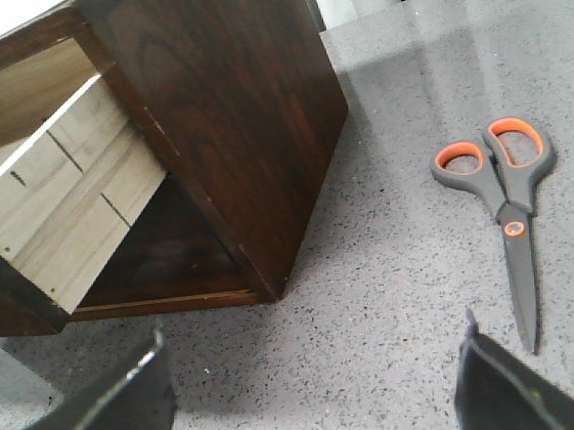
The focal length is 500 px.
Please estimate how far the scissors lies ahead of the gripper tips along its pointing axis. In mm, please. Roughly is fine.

206 millimeters

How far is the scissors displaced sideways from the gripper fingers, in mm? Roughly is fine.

right 125 millimeters

